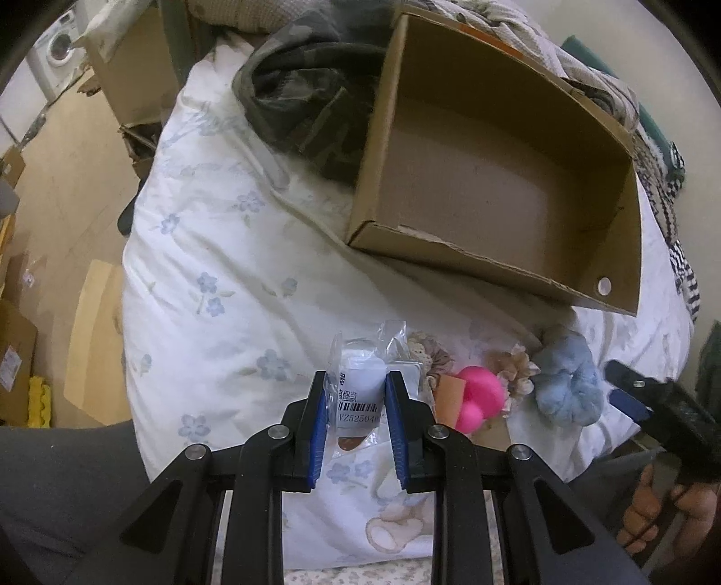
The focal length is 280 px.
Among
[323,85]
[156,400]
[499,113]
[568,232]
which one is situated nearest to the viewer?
[156,400]

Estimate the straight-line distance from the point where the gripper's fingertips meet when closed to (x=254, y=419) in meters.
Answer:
0.089

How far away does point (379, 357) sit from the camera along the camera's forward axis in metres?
0.122

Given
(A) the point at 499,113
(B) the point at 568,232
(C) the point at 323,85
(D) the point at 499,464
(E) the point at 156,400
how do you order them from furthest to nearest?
(B) the point at 568,232 → (A) the point at 499,113 → (C) the point at 323,85 → (E) the point at 156,400 → (D) the point at 499,464

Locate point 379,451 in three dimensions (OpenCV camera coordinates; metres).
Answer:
(0.015, 0.103, 0.177)

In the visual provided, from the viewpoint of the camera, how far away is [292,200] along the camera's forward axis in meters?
0.207

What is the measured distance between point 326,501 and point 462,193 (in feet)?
0.913

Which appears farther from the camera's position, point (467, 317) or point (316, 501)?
point (467, 317)

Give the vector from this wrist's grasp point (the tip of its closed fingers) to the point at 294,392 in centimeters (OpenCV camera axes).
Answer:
(-4.3, 2.4, 4.8)

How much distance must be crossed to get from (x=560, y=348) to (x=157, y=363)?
32.0cm

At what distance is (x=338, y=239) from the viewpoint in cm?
20.5

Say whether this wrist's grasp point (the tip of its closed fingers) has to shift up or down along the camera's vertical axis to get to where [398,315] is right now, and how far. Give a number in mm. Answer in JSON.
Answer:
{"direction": "up", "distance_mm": 28}

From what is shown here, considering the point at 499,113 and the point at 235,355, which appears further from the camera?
the point at 499,113

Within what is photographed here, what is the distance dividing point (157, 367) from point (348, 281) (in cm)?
15.6

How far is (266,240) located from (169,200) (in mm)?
108

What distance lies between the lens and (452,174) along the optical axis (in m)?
0.227

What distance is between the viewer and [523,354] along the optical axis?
0.634ft

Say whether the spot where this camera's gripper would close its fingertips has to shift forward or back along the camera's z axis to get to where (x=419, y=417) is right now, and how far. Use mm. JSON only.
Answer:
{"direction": "back", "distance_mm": 45}

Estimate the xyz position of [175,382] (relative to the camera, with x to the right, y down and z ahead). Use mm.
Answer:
(-127, 53, 159)

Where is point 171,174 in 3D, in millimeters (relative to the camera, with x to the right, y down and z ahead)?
(-175, -124, 196)

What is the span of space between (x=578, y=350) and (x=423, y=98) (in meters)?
0.282

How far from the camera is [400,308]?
0.206 m

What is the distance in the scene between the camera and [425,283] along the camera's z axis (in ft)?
0.697

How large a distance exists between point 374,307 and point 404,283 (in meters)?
0.031

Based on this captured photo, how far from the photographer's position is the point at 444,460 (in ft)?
0.207

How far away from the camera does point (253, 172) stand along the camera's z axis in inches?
8.08

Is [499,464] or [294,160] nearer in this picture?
[499,464]
